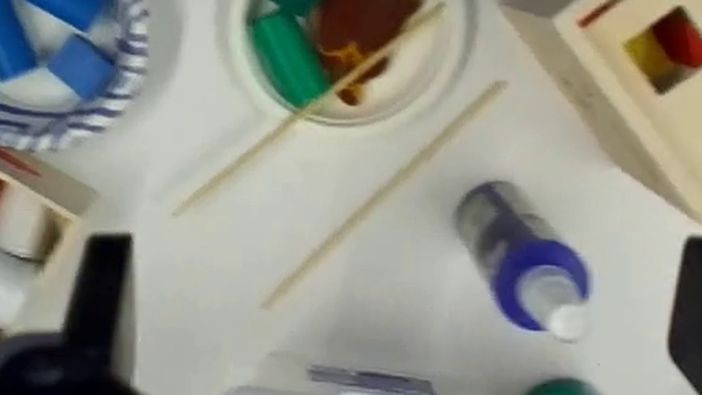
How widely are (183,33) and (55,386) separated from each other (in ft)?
1.81

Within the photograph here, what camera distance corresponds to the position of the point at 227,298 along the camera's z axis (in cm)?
68.7

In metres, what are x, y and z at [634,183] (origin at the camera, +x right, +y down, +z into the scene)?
(0.182, -0.010, 0.684)

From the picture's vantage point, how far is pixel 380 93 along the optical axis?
0.65 meters

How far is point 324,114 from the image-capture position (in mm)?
651

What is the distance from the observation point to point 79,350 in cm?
11.9

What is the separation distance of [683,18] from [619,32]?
3.5 centimetres

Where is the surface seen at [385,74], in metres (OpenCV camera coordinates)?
(0.021, -0.079, 0.649)

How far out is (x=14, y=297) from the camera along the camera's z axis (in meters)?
0.61

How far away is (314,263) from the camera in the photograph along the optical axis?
0.68 meters

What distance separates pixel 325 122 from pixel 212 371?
0.20 metres

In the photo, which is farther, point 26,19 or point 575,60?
point 26,19

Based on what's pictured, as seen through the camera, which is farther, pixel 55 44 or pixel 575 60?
pixel 55 44

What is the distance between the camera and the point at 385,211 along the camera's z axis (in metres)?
0.68

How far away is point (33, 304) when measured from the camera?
2.209 ft

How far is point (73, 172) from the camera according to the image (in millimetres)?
658

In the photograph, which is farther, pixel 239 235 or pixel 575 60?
pixel 239 235

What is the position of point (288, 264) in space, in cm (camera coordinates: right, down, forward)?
(-4.3, 4.5, 68.3)

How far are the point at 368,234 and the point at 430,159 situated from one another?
0.07m

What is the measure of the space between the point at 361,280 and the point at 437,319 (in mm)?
59

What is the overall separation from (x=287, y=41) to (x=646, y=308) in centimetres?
30.2
